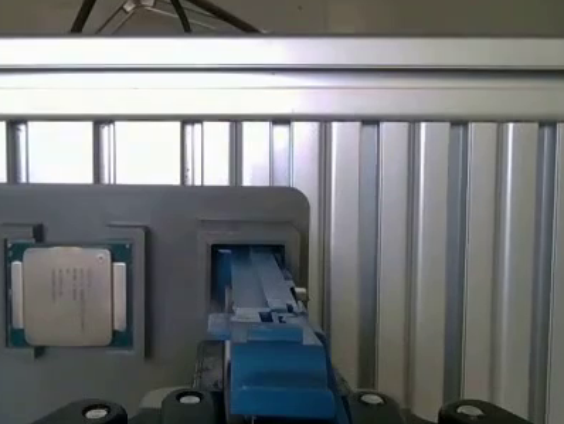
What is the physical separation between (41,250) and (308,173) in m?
0.122

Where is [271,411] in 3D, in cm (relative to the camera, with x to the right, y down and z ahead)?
(-0.2, 3.9, 11.2)

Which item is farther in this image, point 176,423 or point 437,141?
point 437,141

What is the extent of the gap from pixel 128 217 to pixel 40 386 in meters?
0.085

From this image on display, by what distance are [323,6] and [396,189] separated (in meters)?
0.898

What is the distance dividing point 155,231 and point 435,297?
131 mm

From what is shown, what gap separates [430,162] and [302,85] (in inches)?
2.67

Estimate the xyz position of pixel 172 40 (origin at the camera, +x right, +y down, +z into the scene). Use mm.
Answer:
(-50, -77, 247)

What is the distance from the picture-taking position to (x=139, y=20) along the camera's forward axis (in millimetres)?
996

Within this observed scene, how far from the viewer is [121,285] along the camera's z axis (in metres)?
0.236

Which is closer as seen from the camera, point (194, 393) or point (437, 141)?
point (194, 393)

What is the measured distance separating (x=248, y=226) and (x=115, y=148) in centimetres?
7.1

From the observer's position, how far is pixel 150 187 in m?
0.244

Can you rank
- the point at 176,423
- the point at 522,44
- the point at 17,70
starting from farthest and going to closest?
the point at 522,44 > the point at 17,70 > the point at 176,423

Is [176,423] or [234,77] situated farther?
[234,77]

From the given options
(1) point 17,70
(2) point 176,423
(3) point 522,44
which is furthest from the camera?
(3) point 522,44

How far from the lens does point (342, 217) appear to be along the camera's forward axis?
0.853 ft

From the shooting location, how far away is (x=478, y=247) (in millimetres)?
268

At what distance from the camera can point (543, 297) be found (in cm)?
27.2

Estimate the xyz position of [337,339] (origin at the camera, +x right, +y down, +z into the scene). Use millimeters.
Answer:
(25, 58, 261)

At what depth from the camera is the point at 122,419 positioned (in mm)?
106

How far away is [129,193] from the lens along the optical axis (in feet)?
0.797

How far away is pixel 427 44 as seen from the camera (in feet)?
0.857
